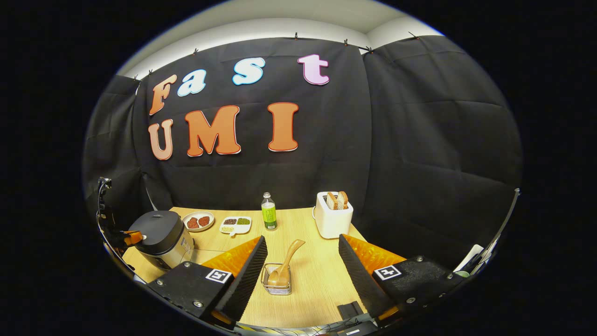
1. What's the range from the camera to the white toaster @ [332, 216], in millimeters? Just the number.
514
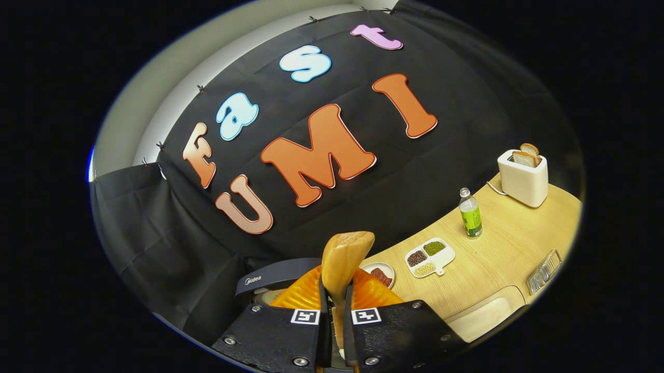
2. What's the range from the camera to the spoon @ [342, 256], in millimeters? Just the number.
97
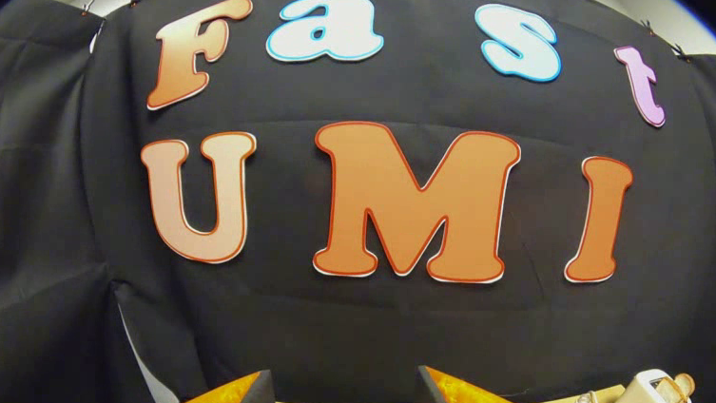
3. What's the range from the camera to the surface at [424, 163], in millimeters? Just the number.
539
